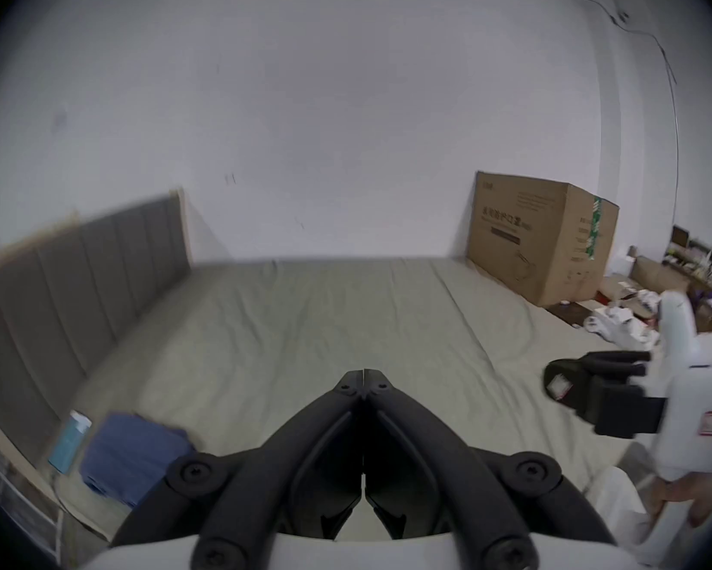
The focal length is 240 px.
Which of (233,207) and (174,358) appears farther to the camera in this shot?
(233,207)

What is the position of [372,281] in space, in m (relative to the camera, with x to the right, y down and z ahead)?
(0.063, -0.014, 0.953)

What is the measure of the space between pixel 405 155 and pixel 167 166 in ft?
3.830

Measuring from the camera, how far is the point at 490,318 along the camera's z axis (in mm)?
717

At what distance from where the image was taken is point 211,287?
84.0 cm

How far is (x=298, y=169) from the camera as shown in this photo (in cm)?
100.1

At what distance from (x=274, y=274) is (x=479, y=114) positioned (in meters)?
1.310

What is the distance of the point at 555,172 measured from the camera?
1.176 m

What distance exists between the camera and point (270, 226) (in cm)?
109.3

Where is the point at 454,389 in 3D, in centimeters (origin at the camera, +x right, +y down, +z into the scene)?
(20.7, 22.5, 46.5)

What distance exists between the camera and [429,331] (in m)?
0.661

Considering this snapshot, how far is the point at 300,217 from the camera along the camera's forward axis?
1098mm

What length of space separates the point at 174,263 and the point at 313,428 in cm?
111.7

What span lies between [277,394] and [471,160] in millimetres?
1334

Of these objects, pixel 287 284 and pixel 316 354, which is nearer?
pixel 316 354

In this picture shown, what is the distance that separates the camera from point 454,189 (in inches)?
45.60

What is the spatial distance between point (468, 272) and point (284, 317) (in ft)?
2.801

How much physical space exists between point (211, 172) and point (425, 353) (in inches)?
44.81

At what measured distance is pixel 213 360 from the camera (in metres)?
0.506

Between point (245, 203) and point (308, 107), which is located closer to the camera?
point (308, 107)

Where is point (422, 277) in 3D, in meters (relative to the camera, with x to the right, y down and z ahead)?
(0.280, -0.031, 1.014)
